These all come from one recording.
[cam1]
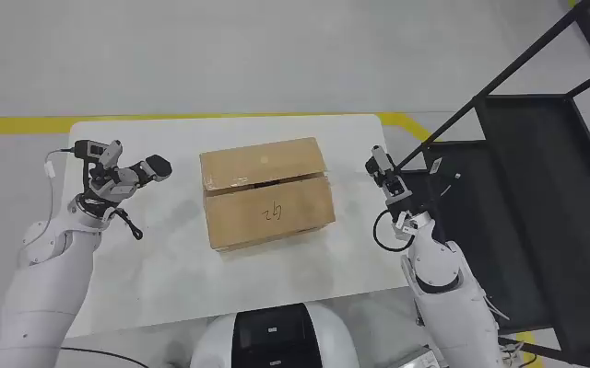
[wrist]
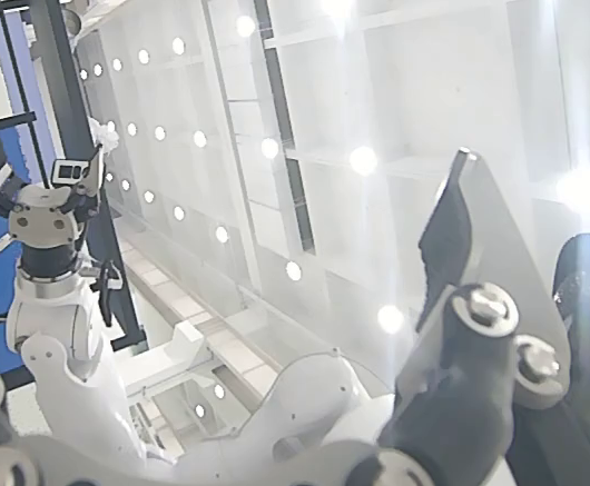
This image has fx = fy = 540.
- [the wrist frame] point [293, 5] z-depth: 507 centimetres
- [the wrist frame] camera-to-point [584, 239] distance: 65 centimetres
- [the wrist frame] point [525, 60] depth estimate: 339 centimetres
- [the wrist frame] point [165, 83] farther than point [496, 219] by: 620 centimetres
